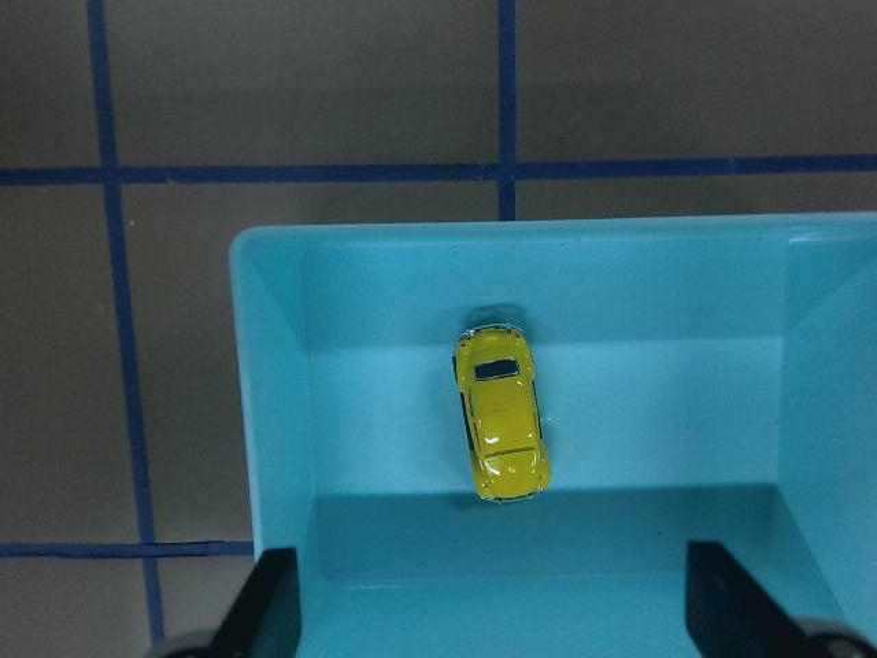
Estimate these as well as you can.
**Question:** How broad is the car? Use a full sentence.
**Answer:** A grasp on the car requires a jaw opening of about 1.7 in.

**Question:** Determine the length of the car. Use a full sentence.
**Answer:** The estimate for the length of the car is 4.4 in.

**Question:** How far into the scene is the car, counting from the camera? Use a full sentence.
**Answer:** The car appears at a camera distance of 14.5 in.

